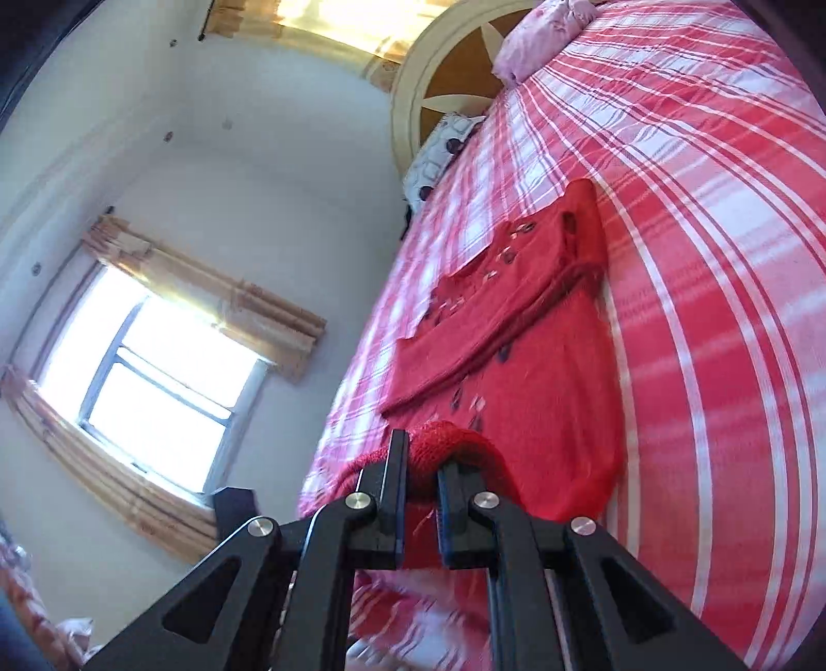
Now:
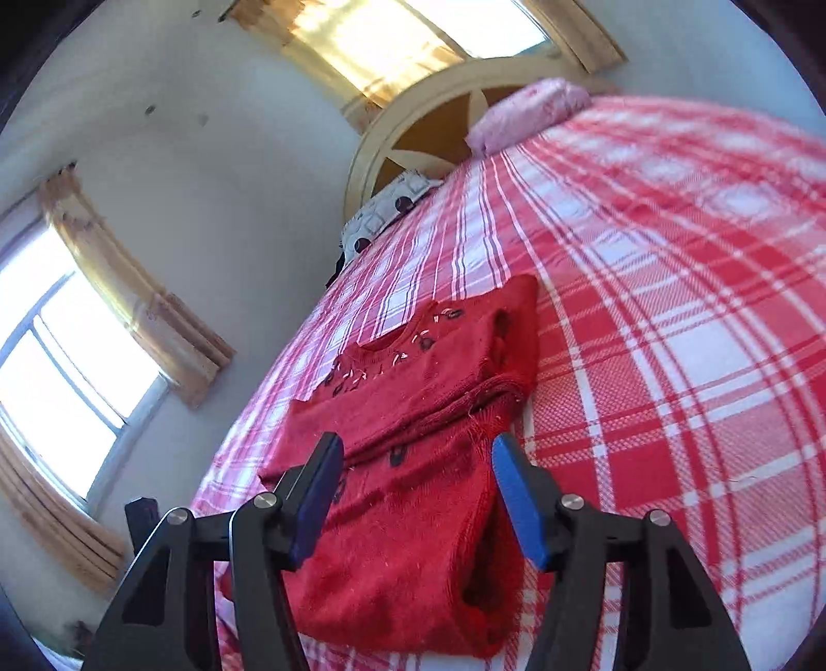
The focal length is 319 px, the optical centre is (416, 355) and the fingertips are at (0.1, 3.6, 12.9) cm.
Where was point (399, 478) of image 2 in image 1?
[508, 370]
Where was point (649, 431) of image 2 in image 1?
[704, 282]
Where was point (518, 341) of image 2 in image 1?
[586, 233]
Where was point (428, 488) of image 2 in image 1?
[536, 368]
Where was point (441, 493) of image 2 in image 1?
[549, 369]
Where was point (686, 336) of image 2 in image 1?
[722, 202]
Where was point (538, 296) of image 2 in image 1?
[596, 195]
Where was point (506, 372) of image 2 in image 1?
[582, 258]
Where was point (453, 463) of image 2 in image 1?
[553, 342]
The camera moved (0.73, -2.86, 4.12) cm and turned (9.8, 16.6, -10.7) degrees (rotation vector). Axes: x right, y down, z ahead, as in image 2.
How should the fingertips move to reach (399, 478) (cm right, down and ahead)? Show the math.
Same point in image 1: (508, 370)
Lens distortion: too large to triangulate
Estimated depth ≈ 21.5 cm
Right of the camera ≈ -1.2 cm
Down from the camera ≈ 8.7 cm
From the fingertips = (right, down, depth) − fingertips = (-1.2, 8.7, 21.5) − (0.1, 3.6, 12.9) = (-1.3, 5.1, 8.6) cm
Would the fingertips close on that exact spot? no
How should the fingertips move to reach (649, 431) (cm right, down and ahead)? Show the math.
Same point in image 1: (704, 282)
Lens distortion: too large to triangulate
Estimated depth ≈ 12.9 cm
Right of the camera ≈ 12.1 cm
Down from the camera ≈ 3.9 cm
From the fingertips = (right, down, depth) − fingertips = (12.1, 3.9, 12.9) − (0.1, 3.6, 12.9) = (12.0, 0.3, 0.0) cm
Would the fingertips close on that exact spot? no
